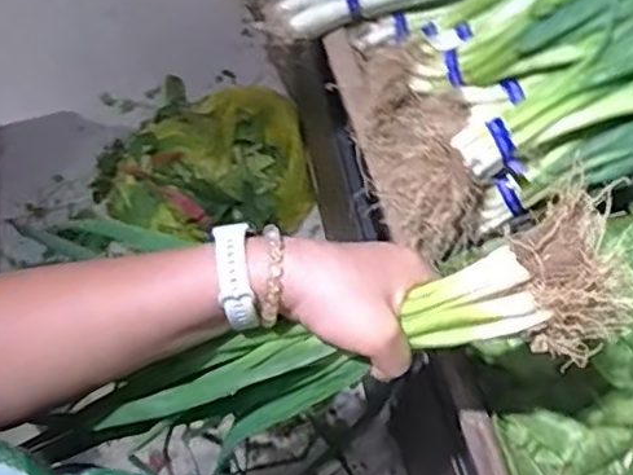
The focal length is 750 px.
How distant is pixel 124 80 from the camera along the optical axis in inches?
85.52

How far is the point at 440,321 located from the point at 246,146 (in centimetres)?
111.1

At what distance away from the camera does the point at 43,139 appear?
61.99 inches

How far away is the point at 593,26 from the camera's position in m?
0.601

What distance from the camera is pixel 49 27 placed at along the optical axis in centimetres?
199.2

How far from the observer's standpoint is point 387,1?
0.777 m

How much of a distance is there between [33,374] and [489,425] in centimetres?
39.5

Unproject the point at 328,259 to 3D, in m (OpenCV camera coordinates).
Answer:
(0.007, 0.013, 0.432)

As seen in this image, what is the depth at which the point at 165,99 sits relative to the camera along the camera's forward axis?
160.7 cm

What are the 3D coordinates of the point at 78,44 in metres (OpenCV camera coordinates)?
(-0.643, -0.521, 2.057)

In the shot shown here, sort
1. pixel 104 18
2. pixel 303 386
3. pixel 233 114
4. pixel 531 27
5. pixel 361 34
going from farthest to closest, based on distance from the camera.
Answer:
1. pixel 104 18
2. pixel 233 114
3. pixel 361 34
4. pixel 531 27
5. pixel 303 386

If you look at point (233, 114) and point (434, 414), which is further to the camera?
point (233, 114)

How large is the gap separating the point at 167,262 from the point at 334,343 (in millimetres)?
106

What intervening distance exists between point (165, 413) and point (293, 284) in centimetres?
12.4

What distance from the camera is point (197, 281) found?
42.3 centimetres

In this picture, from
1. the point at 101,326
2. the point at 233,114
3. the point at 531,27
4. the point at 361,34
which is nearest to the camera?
the point at 101,326

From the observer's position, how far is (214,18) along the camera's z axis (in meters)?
2.057

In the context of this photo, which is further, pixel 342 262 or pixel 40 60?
pixel 40 60

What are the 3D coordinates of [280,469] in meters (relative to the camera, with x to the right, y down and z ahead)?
(-0.066, 0.421, 1.372)

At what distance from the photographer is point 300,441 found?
1382 millimetres

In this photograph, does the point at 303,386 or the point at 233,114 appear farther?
the point at 233,114

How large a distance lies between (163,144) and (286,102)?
251 millimetres

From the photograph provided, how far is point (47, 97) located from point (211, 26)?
51.0 cm
